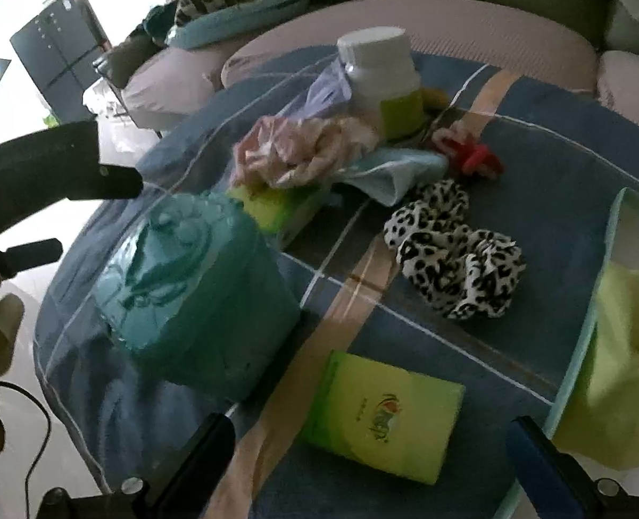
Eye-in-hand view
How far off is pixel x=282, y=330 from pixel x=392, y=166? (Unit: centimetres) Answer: The distance is about 10.6 cm.
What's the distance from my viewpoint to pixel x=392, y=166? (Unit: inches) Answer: Somewhere near 6.8 in.
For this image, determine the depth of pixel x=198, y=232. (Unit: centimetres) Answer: I'd say 12.7 cm.
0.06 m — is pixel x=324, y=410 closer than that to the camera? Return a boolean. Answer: False
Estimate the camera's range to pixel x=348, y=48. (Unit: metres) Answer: 0.188 m from the camera.
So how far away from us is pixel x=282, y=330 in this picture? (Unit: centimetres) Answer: The depth is 17.0 cm.
